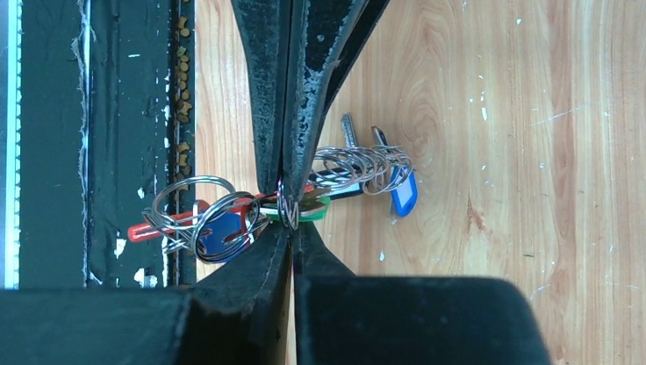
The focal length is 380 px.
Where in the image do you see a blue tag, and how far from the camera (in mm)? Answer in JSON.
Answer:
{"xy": [403, 194], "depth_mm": 263}

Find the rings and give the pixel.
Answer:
(204,217)

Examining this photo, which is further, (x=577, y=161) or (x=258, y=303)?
(x=577, y=161)

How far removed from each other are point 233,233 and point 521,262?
8.99 inches

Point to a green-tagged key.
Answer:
(314, 211)

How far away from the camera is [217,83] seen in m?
0.28

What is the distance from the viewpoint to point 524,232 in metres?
0.27

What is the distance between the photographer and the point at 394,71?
0.27 meters

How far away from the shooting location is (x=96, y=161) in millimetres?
279

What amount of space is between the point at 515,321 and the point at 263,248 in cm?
8.2

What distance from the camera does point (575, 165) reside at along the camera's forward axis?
27.0 centimetres

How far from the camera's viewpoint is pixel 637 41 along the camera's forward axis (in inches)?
10.58

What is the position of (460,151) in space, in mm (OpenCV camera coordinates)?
(98, -22, 272)

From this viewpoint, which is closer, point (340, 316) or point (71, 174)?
point (340, 316)

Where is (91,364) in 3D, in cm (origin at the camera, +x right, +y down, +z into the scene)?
(-1.9, 1.5, 2.9)

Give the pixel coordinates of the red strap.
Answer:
(148, 230)

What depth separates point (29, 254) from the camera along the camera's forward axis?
278mm

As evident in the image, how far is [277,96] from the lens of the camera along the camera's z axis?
0.275ft

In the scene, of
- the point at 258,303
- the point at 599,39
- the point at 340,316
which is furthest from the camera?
the point at 599,39

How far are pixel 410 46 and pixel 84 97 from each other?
246 mm

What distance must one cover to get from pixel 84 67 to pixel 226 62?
110 millimetres
